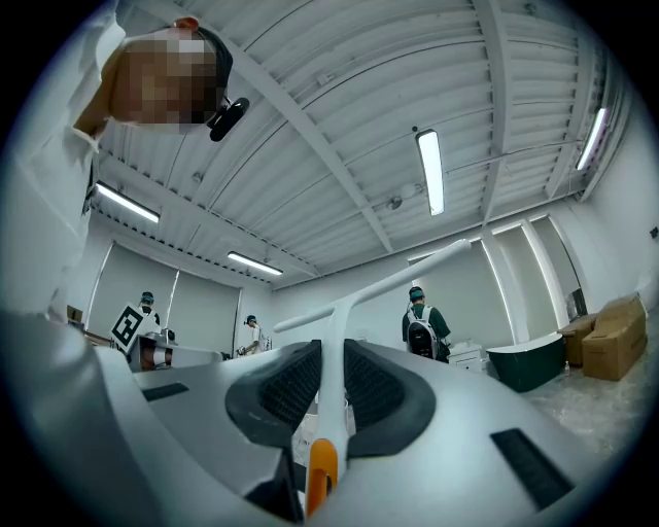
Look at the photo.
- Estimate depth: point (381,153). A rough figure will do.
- 146 centimeters
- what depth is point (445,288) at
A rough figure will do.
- 244 centimeters
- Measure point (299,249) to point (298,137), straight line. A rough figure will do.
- 214 centimeters
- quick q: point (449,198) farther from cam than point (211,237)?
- no
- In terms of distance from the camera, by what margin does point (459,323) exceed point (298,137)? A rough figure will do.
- 85 centimeters
